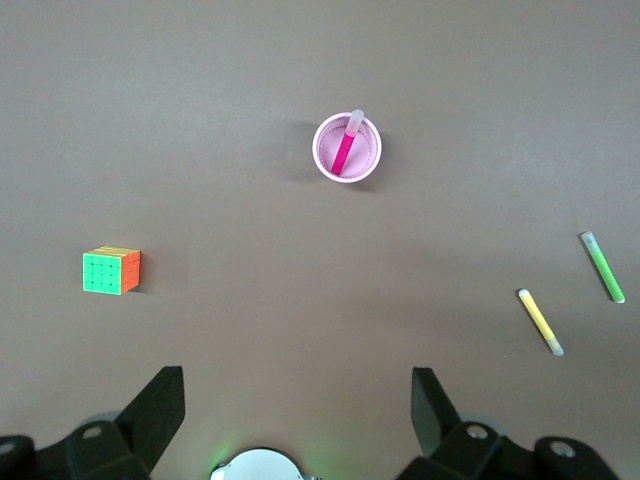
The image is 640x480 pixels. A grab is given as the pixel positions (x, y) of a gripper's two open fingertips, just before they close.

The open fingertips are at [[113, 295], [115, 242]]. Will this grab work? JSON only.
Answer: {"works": true}

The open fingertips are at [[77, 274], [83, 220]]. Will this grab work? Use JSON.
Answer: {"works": false, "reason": "misses"}

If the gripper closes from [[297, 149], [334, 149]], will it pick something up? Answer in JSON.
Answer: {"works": true}

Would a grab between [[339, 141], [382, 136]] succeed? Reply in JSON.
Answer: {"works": true}

